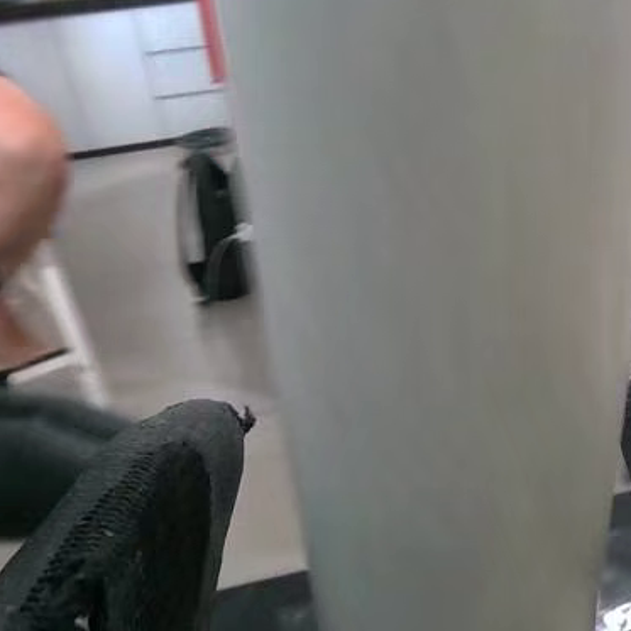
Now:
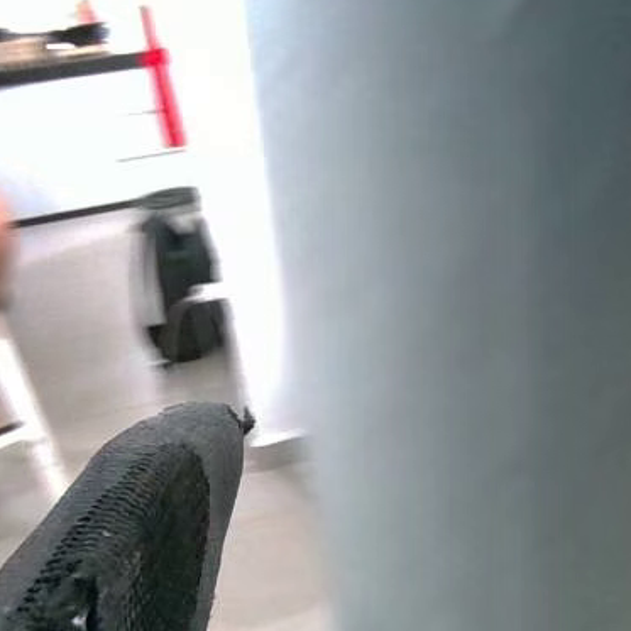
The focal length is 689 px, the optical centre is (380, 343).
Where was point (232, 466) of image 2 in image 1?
on the gripper
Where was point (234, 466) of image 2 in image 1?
on the gripper
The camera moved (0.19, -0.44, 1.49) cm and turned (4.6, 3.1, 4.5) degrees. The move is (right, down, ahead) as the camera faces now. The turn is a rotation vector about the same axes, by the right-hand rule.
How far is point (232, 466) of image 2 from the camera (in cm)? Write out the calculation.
Same point in image 1: it moves with the camera, so can't triangulate
Depth by eye ≈ 9.1 cm
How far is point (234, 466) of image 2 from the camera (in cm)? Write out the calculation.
Same point in image 1: it moves with the camera, so can't triangulate
Depth by eye ≈ 9.2 cm
